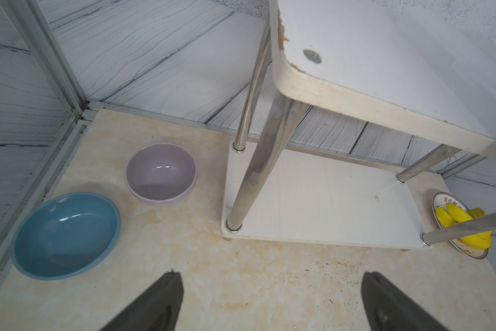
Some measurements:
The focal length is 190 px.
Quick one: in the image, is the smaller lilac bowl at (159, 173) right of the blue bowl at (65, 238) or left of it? Right.
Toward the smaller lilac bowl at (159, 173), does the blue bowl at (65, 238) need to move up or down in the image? Up.
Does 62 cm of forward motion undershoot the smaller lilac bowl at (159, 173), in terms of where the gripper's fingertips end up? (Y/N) N.
